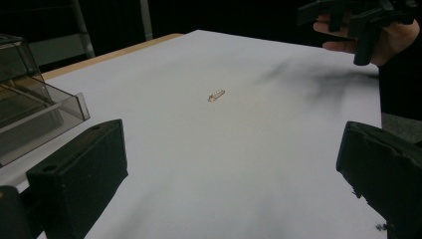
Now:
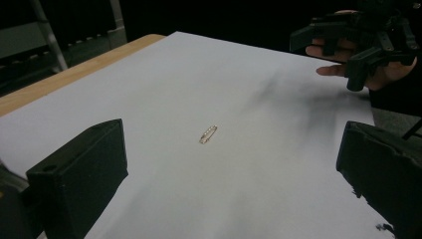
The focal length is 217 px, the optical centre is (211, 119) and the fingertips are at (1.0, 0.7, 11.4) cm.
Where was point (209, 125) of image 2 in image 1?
[217, 89]
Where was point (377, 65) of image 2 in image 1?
[379, 24]
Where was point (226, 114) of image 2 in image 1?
[235, 83]
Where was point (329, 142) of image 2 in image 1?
[338, 111]
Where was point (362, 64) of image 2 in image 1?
[364, 22]
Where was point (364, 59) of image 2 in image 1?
[366, 17]
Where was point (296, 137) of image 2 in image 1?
[302, 104]
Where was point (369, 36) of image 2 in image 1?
[372, 4]
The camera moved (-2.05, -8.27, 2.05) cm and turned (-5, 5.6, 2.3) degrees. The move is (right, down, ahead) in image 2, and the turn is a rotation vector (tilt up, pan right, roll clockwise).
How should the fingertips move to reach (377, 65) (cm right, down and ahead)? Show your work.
In image 1: (379, 24)
Lens distortion: small
With the camera's turn undone = (379, 24) rotated by (5, -5.6, -2.3) degrees = (349, 2)
Parallax in y = 2 - 65 = -63 px
Pixels from centre = 2 - 119 = -117 px
Depth = (focal length * move down - pixels from centre * move ahead) / parallax = (217 * (-8.27) - (-117) * 2.05) / (-63) = (-1794.59 - (-239.85)) / (-63) = -1554.74 / (-63) = 24.7 cm
Right of the camera ≈ 19.2 cm
Down from the camera ≈ -6.3 cm
From the fingertips = (right, down, depth) - fingertips = (19.2, -6.3, 24.7) - (1.0, 0.7, 11.4) = (18.2, -7.0, 13.3) cm
Between the fingers? no
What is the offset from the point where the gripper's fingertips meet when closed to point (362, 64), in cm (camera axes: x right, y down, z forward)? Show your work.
In image 1: (364, 22)
Lens distortion: small
With the camera's turn undone = (364, 22) rotated by (5, -5.6, -2.3) degrees = (336, 0)
Parallax in y = 0 - 64 = -64 px
Pixels from centre = 0 - 119 = -119 px
Depth = (focal length * move down - pixels from centre * move ahead) / parallax = (217 * (-8.27) - (-119) * 2.05) / (-64) = (-1794.59 - (-243.95)) / (-64) = -1550.64 / (-64) = 24.2 cm
Right of the camera ≈ 17.1 cm
Down from the camera ≈ -6.3 cm
From the fingertips = (right, down, depth) - fingertips = (17.1, -6.3, 24.2) - (1.0, 0.7, 11.4) = (16.1, -7.0, 12.8) cm
Between the fingers? no
